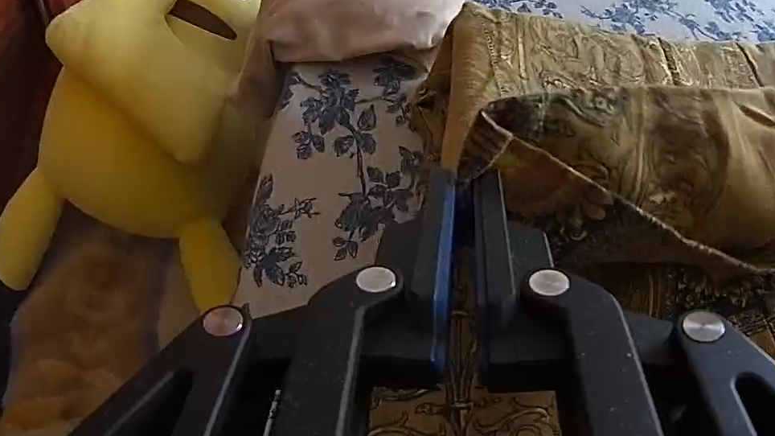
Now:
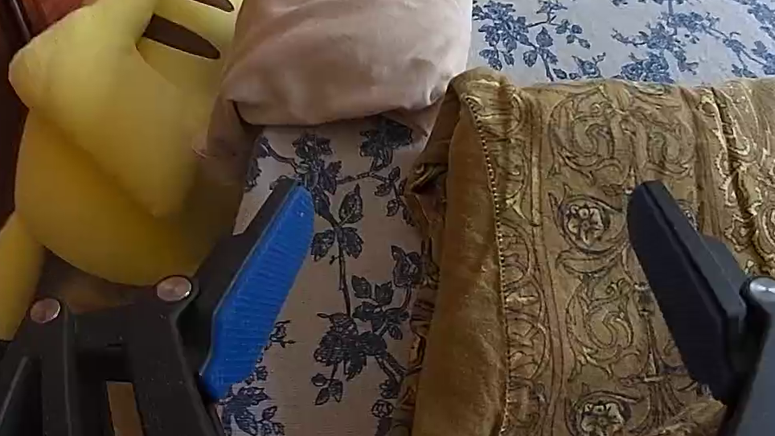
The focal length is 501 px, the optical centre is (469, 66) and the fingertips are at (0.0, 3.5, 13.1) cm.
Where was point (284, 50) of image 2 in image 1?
[313, 2]
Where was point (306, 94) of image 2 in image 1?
[331, 36]
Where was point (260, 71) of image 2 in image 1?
[292, 18]
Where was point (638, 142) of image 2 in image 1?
[597, 54]
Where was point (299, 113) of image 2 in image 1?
[325, 50]
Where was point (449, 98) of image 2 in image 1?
[448, 38]
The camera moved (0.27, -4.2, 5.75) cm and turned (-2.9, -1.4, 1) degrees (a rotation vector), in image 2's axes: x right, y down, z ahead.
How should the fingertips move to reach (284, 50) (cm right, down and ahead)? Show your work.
Match in image 1: (313, 2)
Lens distortion: small
Without the rotation = (313, 2) rotated by (2.9, 1.4, -1) degrees = (324, -21)
Parallax in y = -21 - 50 = -71 px
Pixels from centre = -21 - 66 = -87 px
Depth = (focal length * move down - pixels from centre * move ahead) / parallax = (501 * (-4.2) - (-87) * 5.75) / (-71) = (-2104.2 - (-500.25)) / (-71) = -1603.95 / (-71) = 22.6 cm
Right of the camera: about -8.7 cm
Down from the camera: about -0.7 cm
Offset = (right, down, depth) - fingertips = (-8.7, -0.7, 22.6) - (0.0, 3.5, 13.1) = (-8.7, -4.2, 9.5) cm
Between the fingers? no
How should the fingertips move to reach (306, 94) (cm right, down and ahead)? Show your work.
Match in image 1: (331, 36)
Lens distortion: small
Without the rotation = (331, 36) rotated by (2.9, 1.4, -1) degrees = (343, 13)
Parallax in y = 13 - 94 = -81 px
Pixels from centre = 13 - 66 = -53 px
Depth = (focal length * move down - pixels from centre * move ahead) / parallax = (501 * (-4.2) - (-53) * 5.75) / (-81) = (-2104.2 - (-304.75)) / (-81) = -1799.45 / (-81) = 22.2 cm
Right of the camera: about -7.5 cm
Down from the camera: about 1.3 cm
Offset = (right, down, depth) - fingertips = (-7.5, 1.3, 22.2) - (0.0, 3.5, 13.1) = (-7.5, -2.2, 9.1) cm
Between the fingers? no
